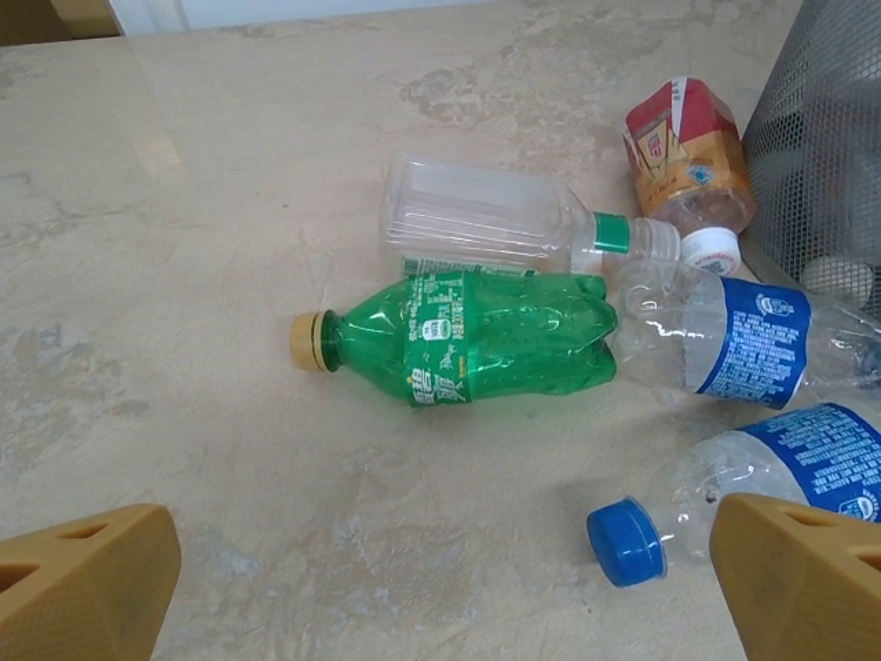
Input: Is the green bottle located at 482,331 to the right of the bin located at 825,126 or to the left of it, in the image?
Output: left
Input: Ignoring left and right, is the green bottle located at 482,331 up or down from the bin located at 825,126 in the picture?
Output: down
